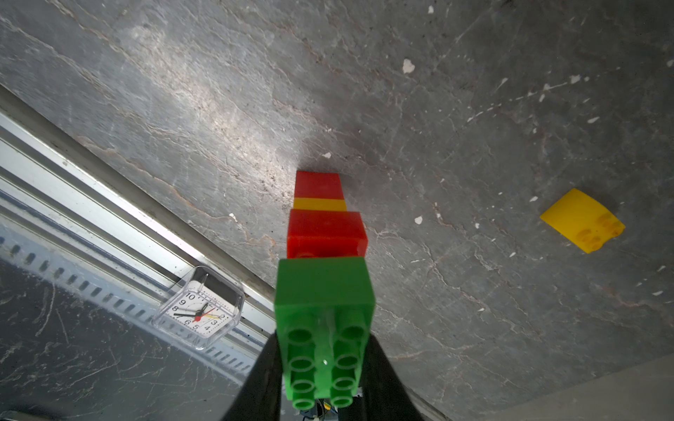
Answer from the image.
my fingertips and the round-topped yellow brick seen at (582, 220), less than 5 inches apart? True or false? Answer: False
